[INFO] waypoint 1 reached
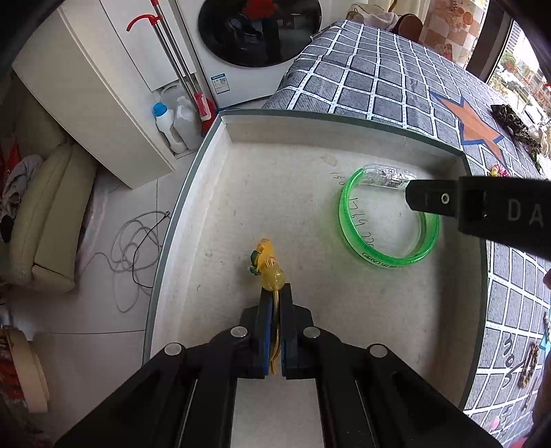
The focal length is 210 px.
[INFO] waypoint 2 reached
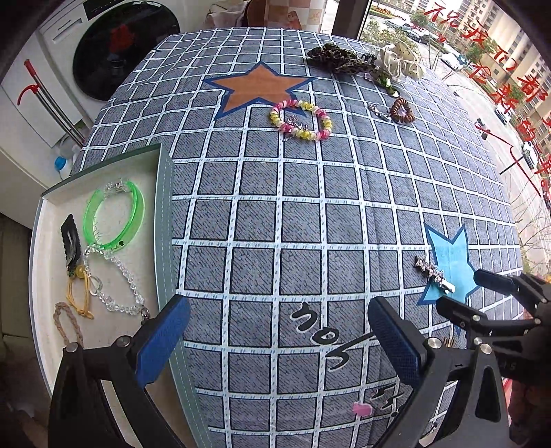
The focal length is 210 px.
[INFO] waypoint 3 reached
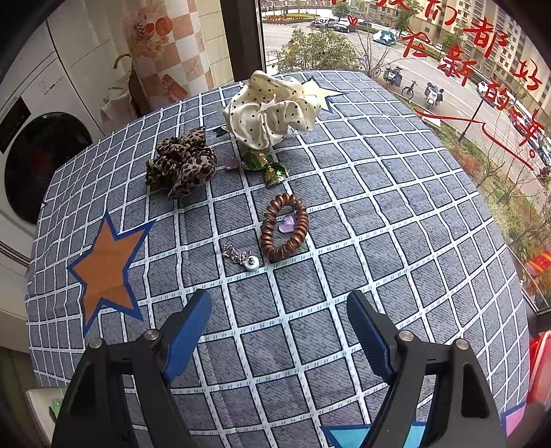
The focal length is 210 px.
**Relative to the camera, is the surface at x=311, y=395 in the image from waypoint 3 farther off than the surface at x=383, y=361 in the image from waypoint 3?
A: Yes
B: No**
A

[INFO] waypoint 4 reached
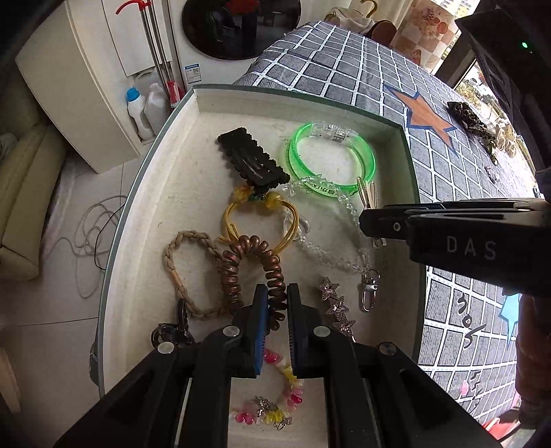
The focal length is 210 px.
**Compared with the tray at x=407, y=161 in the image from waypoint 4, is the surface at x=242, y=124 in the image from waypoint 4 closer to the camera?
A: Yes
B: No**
B

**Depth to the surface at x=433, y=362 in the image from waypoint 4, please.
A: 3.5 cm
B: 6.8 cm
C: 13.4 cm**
C

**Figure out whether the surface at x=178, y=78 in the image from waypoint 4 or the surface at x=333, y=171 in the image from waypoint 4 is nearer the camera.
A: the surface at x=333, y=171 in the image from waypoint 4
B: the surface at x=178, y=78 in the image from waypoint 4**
A

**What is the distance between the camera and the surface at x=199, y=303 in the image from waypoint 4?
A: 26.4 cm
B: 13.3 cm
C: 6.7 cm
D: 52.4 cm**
B

